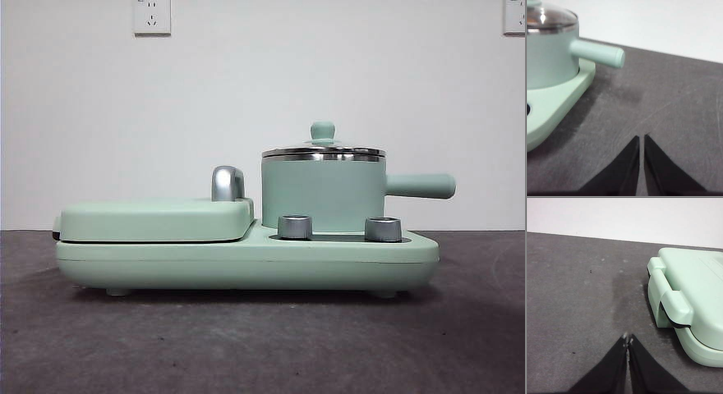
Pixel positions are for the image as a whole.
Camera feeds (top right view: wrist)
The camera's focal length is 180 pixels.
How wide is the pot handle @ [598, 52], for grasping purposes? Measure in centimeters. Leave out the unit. 3.0
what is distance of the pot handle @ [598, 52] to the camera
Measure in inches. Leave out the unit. 11.1
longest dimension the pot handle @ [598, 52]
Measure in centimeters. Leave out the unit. 8.6
